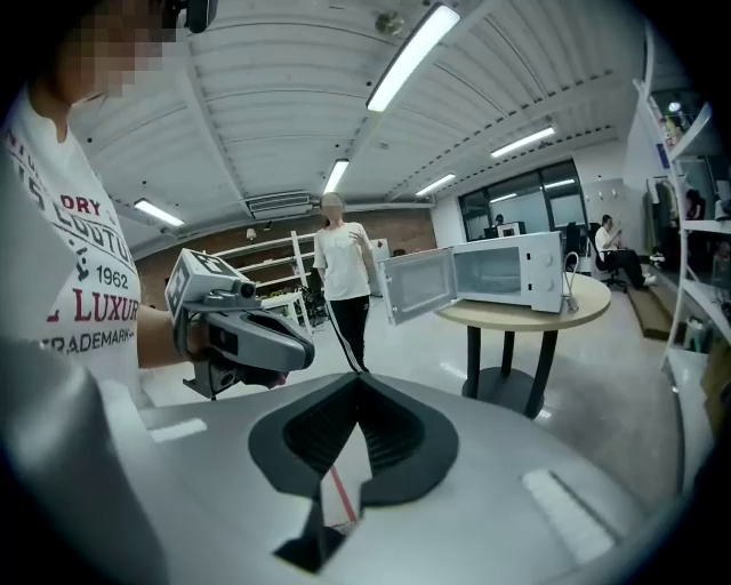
Operator: Find the distance between the white microwave near 507,272 and the camera.
(a) 1 foot (b) 3 feet (c) 4 feet (d) 2 feet
Robot: (d)
Operator: Which would the camera see as farther away: the point at 378,245 or the point at 257,150?
(a) the point at 378,245 (b) the point at 257,150
Robot: (a)
Operator: Tell me the distance between the camera and the point at 388,339.
(a) 22 feet (b) 13 feet (c) 8 feet
Robot: (c)
Operator: ok so the point at 416,185 and the point at 256,208, which one is further away from the camera in this shot
(a) the point at 256,208 (b) the point at 416,185
Robot: (b)
